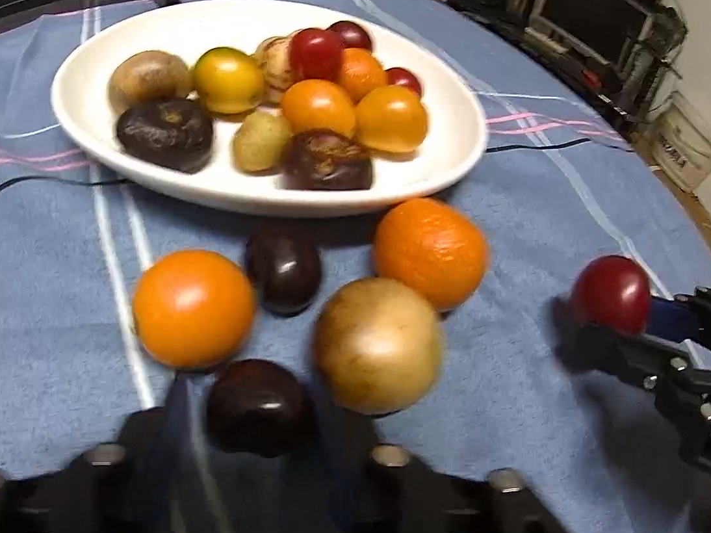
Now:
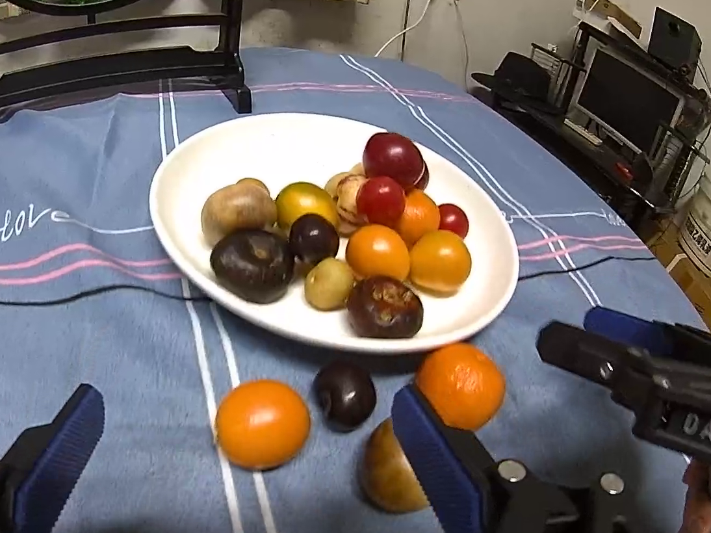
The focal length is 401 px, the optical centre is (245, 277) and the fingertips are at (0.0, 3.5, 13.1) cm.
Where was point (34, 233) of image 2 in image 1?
out of view
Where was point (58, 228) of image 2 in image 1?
out of view
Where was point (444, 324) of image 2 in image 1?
[404, 186]
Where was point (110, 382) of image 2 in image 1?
[9, 284]
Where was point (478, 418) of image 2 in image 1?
[457, 288]
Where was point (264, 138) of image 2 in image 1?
[189, 24]
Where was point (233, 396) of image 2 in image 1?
[146, 278]
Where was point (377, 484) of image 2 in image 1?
[332, 374]
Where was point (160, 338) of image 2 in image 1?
[59, 225]
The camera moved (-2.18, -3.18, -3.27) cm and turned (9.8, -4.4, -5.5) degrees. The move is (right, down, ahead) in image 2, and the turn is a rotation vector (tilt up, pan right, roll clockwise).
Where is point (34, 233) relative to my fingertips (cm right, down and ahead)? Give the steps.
Match in image 1: out of view, so can't triangulate
Depth by eye: about 24.8 cm
Right of the camera: about -14.6 cm
Down from the camera: about -3.1 cm
From the fingertips = (right, down, depth) - fingertips = (-14.6, -3.1, 24.8) - (0.0, 3.5, 13.1) = (-14.6, -6.6, 11.7) cm
Between the fingers? no
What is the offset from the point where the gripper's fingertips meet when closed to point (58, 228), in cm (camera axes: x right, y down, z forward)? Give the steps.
Match in image 1: out of view, so can't triangulate
Depth by eye: about 24.4 cm
Right of the camera: about -12.4 cm
Down from the camera: about -3.3 cm
From the fingertips = (right, down, depth) - fingertips = (-12.4, -3.3, 24.4) - (0.0, 3.5, 13.1) = (-12.4, -6.8, 11.3) cm
Between the fingers? no
